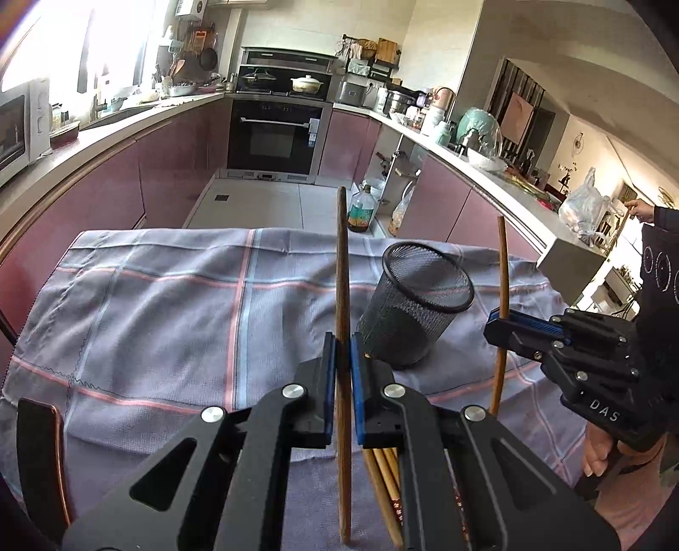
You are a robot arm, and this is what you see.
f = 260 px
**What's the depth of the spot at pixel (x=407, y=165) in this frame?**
1.5 meters

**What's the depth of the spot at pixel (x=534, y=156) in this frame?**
2.0 meters

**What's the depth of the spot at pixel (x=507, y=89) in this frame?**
2.2 meters

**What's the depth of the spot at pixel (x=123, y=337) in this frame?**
0.2 meters

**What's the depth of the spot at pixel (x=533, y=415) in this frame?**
0.2 meters

